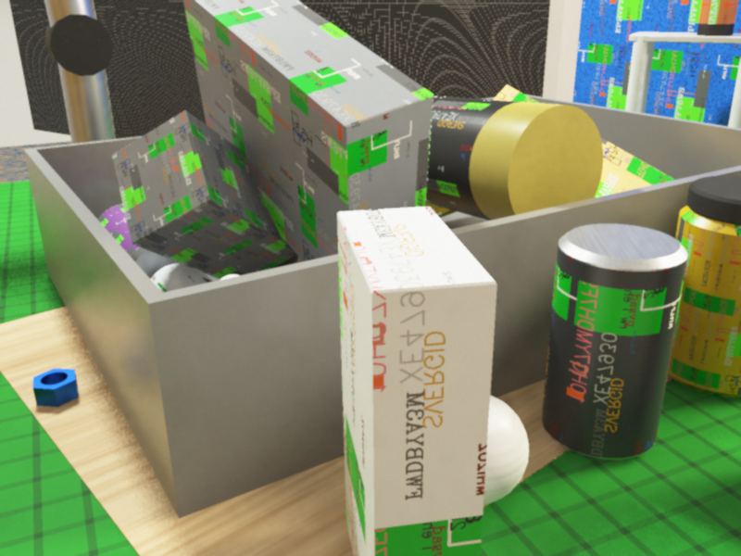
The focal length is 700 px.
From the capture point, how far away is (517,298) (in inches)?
17.37

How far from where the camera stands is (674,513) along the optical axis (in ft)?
1.18

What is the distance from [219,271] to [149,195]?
0.10m

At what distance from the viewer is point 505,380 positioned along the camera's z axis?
0.46 m

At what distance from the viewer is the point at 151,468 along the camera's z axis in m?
0.40

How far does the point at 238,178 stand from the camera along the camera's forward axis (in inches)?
20.50

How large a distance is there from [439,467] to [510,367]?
0.739ft

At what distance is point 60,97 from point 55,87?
76mm

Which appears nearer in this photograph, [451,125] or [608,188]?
[451,125]

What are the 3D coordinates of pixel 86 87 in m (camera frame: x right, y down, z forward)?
(-0.315, -0.211, 0.780)

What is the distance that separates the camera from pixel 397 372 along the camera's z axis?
0.23 m

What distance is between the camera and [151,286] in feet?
1.09

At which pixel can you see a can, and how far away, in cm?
(611,338), 36.6 cm

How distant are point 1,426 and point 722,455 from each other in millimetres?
433

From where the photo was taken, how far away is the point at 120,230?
0.58 meters

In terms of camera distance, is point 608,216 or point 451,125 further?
point 451,125

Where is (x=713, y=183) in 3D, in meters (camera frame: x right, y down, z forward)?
(0.220, -0.061, 0.451)

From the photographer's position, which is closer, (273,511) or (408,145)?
(273,511)

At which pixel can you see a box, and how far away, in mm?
[413,384], 230 mm
